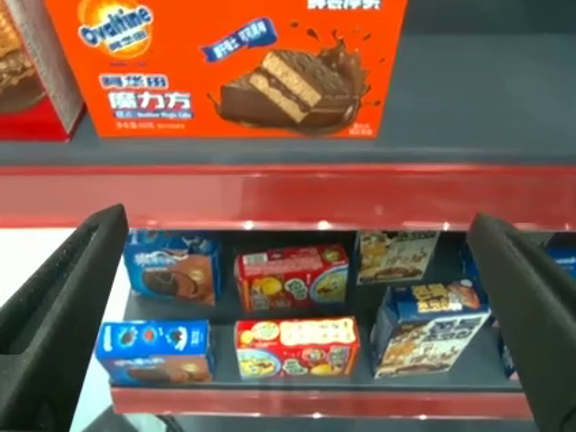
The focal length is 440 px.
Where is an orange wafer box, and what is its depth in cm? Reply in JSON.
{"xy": [222, 68], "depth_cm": 25.7}
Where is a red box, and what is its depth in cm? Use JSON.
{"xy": [284, 347], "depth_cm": 56.9}
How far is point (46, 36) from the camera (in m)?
0.262
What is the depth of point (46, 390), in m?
0.084
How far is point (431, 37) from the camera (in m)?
0.376
